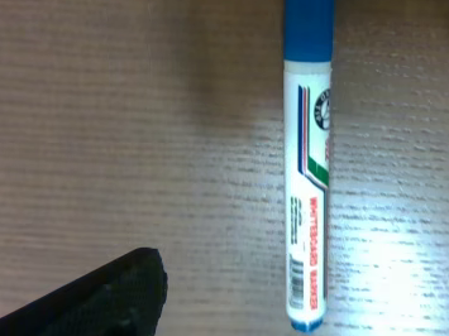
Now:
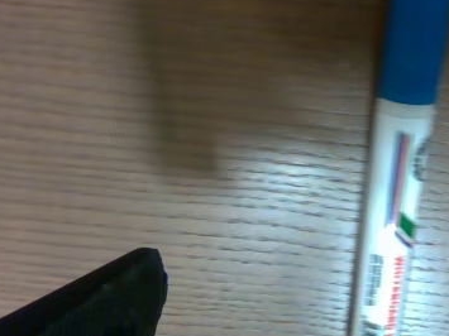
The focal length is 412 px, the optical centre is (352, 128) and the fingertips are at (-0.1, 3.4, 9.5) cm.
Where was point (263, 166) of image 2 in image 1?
[198, 128]
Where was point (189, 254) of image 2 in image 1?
[142, 211]
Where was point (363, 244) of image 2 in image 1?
[286, 191]
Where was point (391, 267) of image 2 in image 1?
[307, 207]
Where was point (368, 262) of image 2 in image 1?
[289, 204]
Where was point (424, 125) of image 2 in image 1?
[323, 80]
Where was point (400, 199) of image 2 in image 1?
[307, 147]
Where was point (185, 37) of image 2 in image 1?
[123, 19]
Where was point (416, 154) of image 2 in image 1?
[316, 105]
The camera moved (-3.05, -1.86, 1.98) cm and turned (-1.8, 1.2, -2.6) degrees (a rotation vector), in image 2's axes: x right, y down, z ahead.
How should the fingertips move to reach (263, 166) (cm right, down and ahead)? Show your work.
Match in image 1: (198, 128)
Lens distortion: small
Without the rotation = (198, 128) rotated by (1.8, -1.2, 2.6) degrees = (188, 108)
Disparity in x = 188 - 263 = -75 px
Pixels from centre = 188 - 352 = -164 px
Depth = (focal length × move right - pixels from centre × move ahead) / disparity = (412 × (-3.05) - (-164) × 1.98) / (-75) = (-1256.6 - (-324.72)) / (-75) = -931.88 / (-75) = 12.4 cm
Right of the camera = (x - centre x) × depth / focal length = (263 - 352) × 12.4 / 412 = -2.7 cm
Down from the camera = (y - centre y) × depth / focal length = (166 - 128) × 12.4 / 412 = 1.1 cm
From the fingertips = (right, down, depth) - fingertips = (-2.7, 1.1, 12.4) - (-0.1, 3.4, 9.5) = (-2.6, -2.3, 2.9) cm
Between the fingers? no
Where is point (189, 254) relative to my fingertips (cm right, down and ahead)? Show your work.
Match in image 1: (142, 211)
Lens distortion: small
Without the rotation = (142, 211) rotated by (1.8, -1.2, 2.6) degrees = (129, 189)
Disparity in y = 189 - 254 = -65 px
Pixels from centre = 189 - 128 = 61 px
Depth = (focal length × move down - pixels from centre × move ahead) / disparity = (412 × (-1.86) - 61 × 1.98) / (-65) = (-766.32 - 120.78) / (-65) = -887.1 / (-65) = 13.6 cm
Right of the camera = (x - centre x) × depth / focal length = (189 - 352) × 13.6 / 412 = -5.4 cm
Down from the camera = (y - centre y) × depth / focal length = (254 - 128) × 13.6 / 412 = 4.2 cm
From the fingertips = (right, down, depth) - fingertips = (-5.4, 4.2, 13.6) - (-0.1, 3.4, 9.5) = (-5.3, 0.8, 4.1) cm
Between the fingers? no
